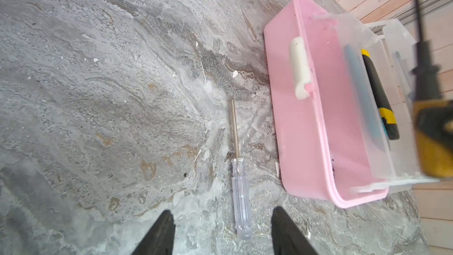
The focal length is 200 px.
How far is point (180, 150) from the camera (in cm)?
19.6
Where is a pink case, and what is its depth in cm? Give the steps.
Location: (318, 128)
Endpoints: (279, 12), (342, 207)
Span in pixels = √((342 - 279)² + (207 - 12)²) = 205 px
Actual span ≈ 24.4 cm
Distance = focal length × actual span / span in pixels = 200 × 24.4 / 205 = 23.8 cm
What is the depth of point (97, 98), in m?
0.17
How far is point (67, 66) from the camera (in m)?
0.16
